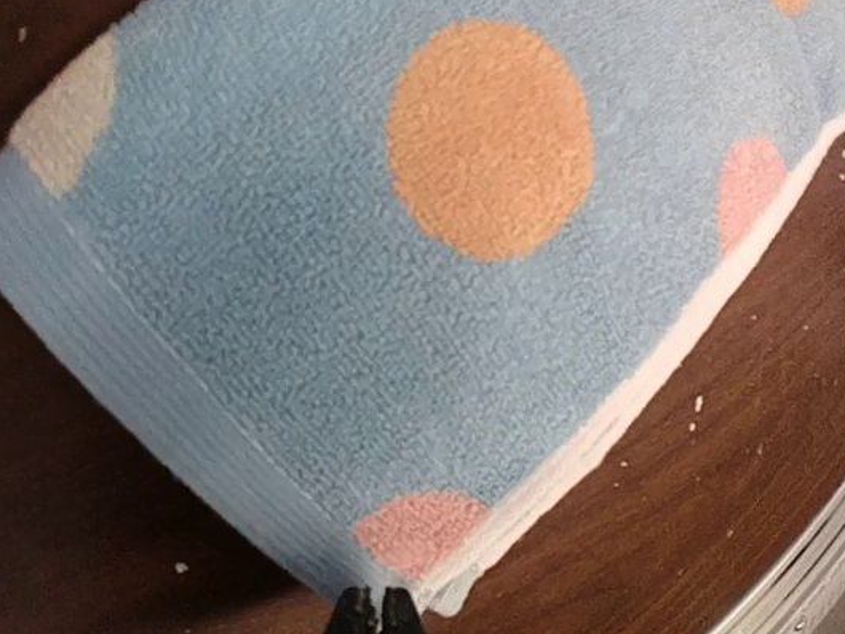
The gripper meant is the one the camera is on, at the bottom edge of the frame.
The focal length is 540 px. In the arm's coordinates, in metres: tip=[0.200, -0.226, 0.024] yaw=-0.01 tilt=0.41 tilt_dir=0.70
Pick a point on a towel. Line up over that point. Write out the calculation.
Towel: pixel (376, 221)
Where the gripper would land: (360, 585)
Gap right in the picture ~ 0.002 m
Gap up in the picture ~ 0.072 m
Picture right, in the arm's axes = (cos(yaw), sin(yaw)) = (cos(-0.01), sin(-0.01)) = (1.000, -0.010)
Picture up, in the arm's axes = (-sin(yaw), cos(yaw)) = (0.010, 1.000)
Move = gap right * picture right + gap up * picture up = 0.002 * (1.000, -0.010) + 0.072 * (0.010, 1.000) = (0.003, 0.072) m
New position = tip + move = (0.200, -0.226) + (0.003, 0.072) = (0.203, -0.154) m
Distance to move = sqrt(0.003**2 + 0.072**2) = 0.072 m
Lined up before the move (within 0.02 m)? 0.072 >= 0.02, so no
